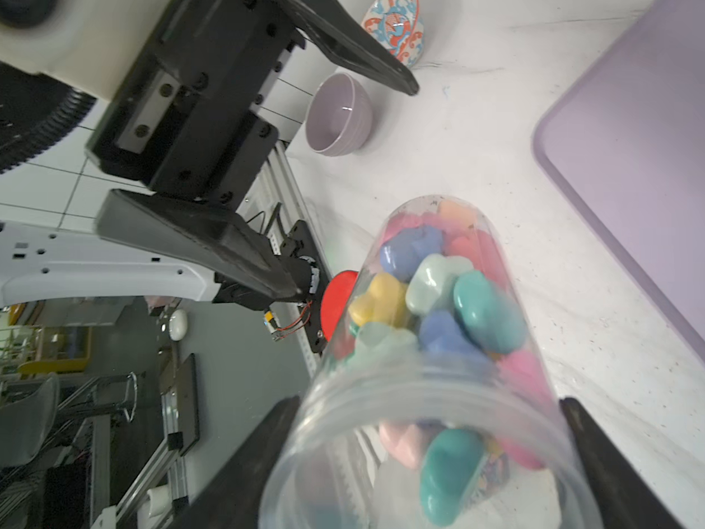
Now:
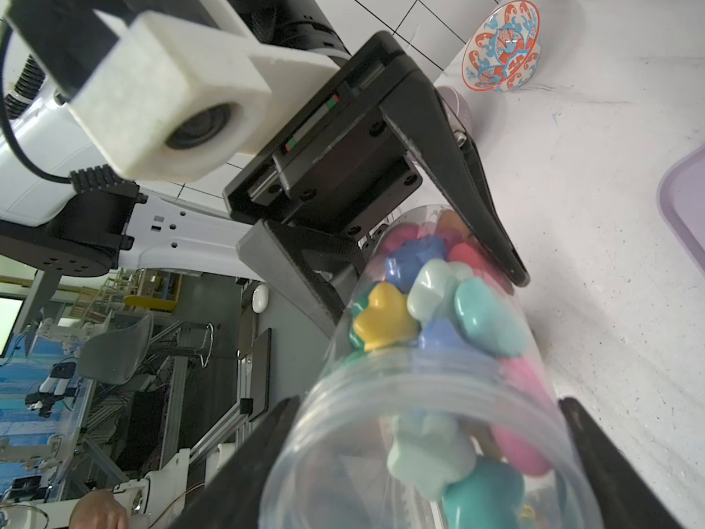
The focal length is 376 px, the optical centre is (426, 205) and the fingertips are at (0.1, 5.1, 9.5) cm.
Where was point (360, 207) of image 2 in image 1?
[224, 168]
